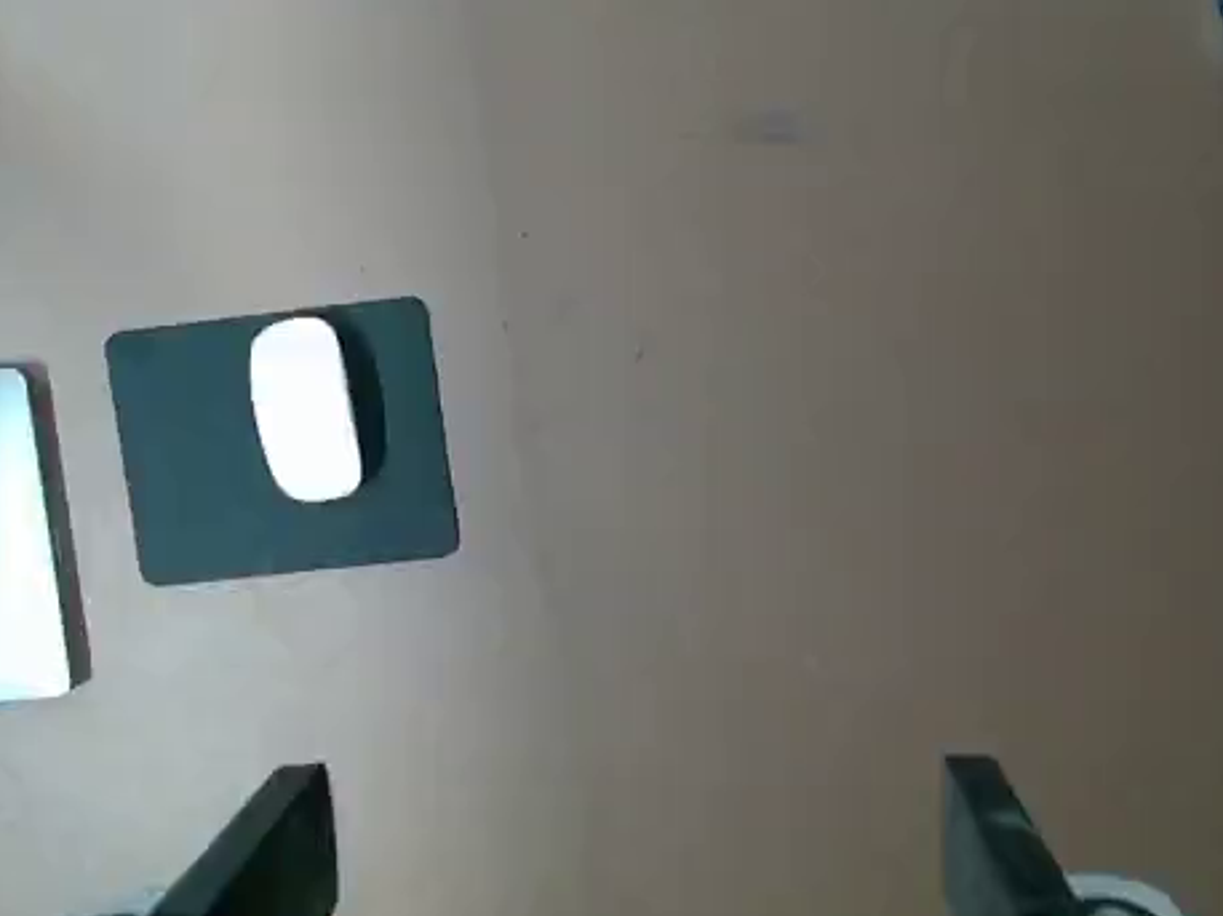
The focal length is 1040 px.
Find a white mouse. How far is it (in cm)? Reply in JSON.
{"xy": [300, 380], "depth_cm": 63.4}
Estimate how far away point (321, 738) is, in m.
0.665
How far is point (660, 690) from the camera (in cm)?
65.4
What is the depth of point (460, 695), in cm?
65.9
